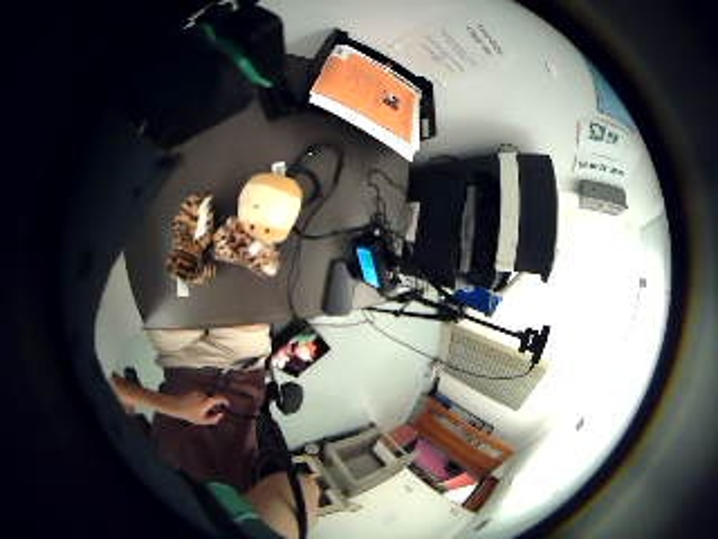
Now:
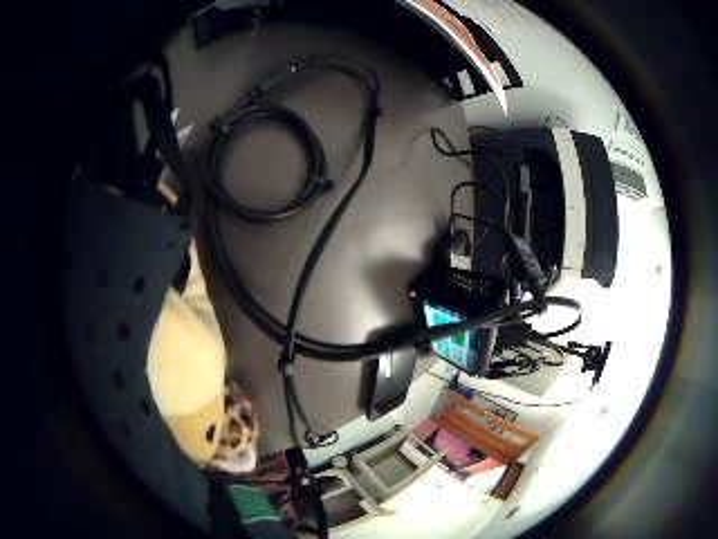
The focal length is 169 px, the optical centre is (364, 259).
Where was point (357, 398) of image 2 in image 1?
[321, 296]
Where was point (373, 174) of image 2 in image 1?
[340, 190]
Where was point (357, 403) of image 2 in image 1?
[321, 299]
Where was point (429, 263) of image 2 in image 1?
[368, 234]
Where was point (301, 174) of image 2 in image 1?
[313, 188]
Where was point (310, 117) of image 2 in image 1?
[318, 167]
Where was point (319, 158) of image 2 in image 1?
[319, 184]
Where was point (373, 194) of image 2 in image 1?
[339, 198]
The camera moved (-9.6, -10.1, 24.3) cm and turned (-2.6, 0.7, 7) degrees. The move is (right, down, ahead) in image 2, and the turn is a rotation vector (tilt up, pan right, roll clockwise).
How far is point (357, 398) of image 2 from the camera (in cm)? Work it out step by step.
Same point in image 1: (321, 296)
Lens distortion: too large to triangulate
Estimated depth: about 19.0 cm
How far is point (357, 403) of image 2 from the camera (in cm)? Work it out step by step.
Same point in image 1: (321, 299)
Lens distortion: too large to triangulate
Estimated depth: about 19.1 cm
